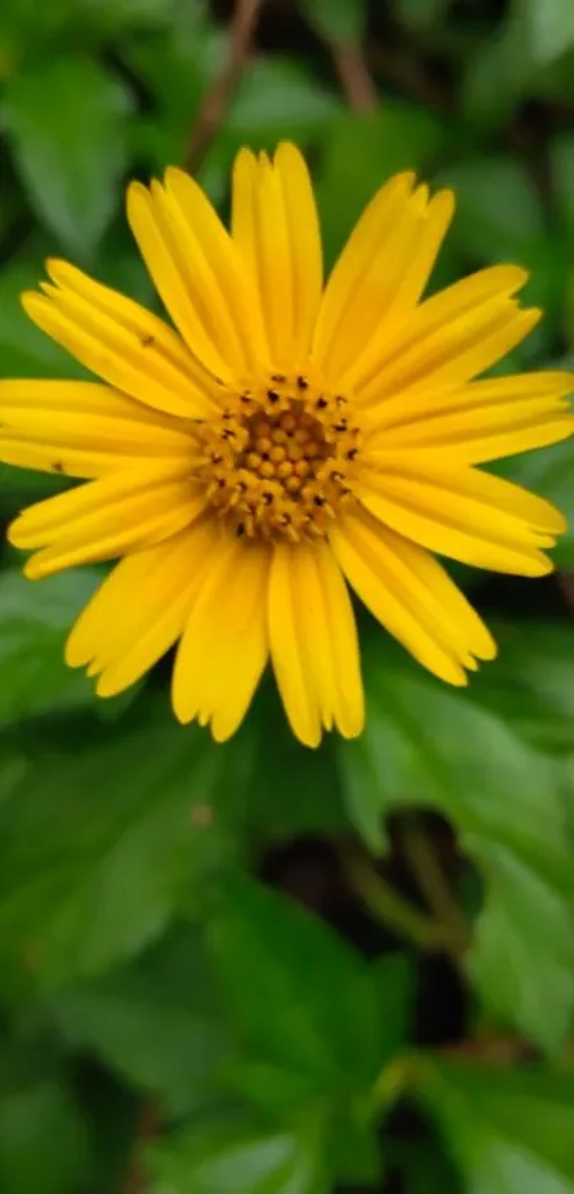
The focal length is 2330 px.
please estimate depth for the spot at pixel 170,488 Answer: It's 13.6 centimetres away.
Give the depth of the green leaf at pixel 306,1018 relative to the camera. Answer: Around 16.0 centimetres.
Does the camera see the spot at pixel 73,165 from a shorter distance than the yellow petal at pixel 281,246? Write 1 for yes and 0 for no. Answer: 0
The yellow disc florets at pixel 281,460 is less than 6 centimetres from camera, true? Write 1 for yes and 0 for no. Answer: 0
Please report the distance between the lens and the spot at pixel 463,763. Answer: Its depth is about 15.2 centimetres.
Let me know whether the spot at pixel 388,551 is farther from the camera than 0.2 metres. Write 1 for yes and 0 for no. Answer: 0
